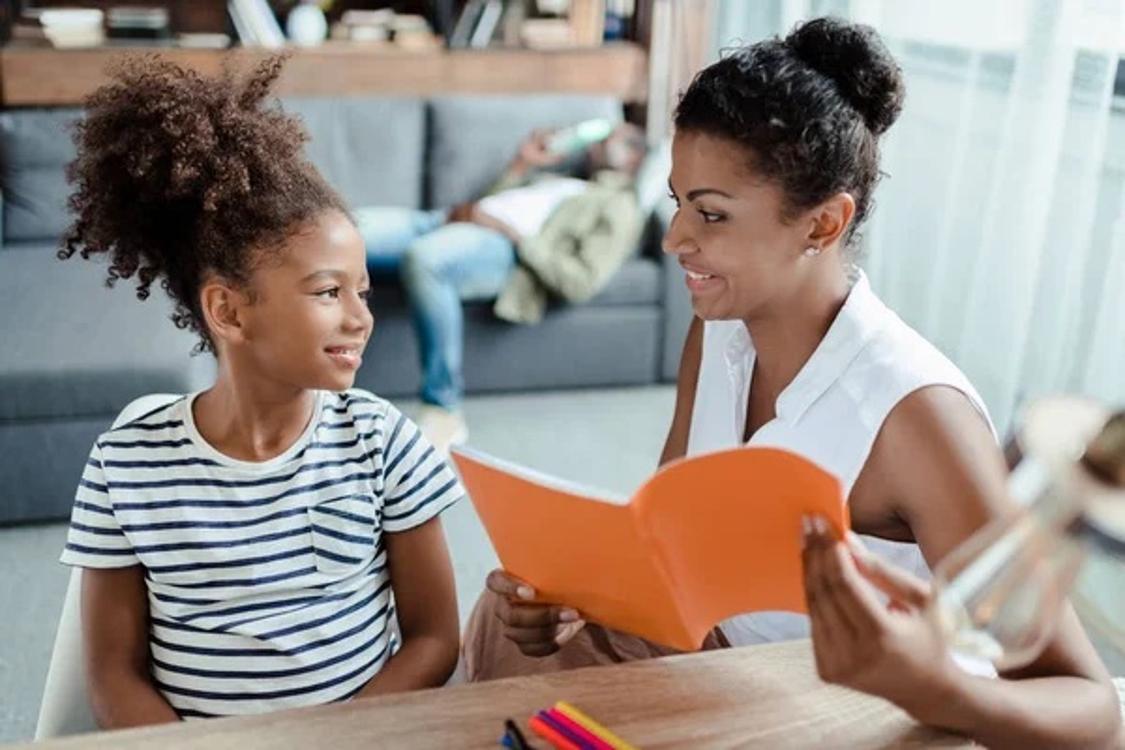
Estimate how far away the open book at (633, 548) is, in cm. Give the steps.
Endpoints: (473, 508), (848, 510)
Physical size ≈ 26.6 cm
Size in pixels = √((848 - 473)² + (510 - 508)²) = 375 px
Focal length ≈ 1110 px
Distance = focal length · physical size / size in pixels = 1110 · 26.6 / 375 = 78.7 cm
